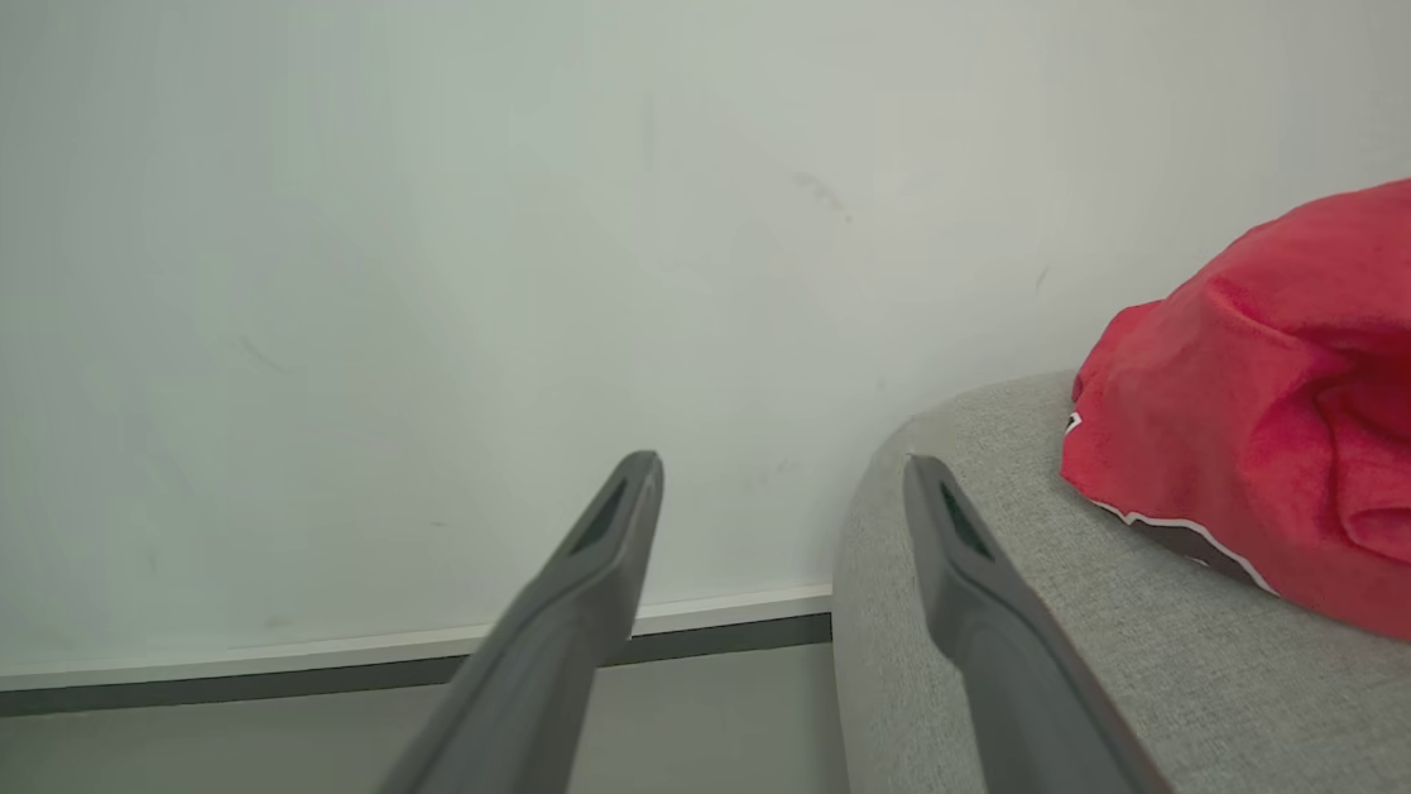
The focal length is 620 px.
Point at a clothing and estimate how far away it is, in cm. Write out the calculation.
Pixel: (1313, 426)
Edges: (1331, 197), (1331, 616)
Apparent size = 616 - 197 = 419 px
True size ~ 12.0 cm
Depth = focal length * true size / apparent size = 620 * 12.0 / 419 = 17.8 cm
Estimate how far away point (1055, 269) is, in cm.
45.0
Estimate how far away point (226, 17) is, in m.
0.346
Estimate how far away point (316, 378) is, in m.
0.461
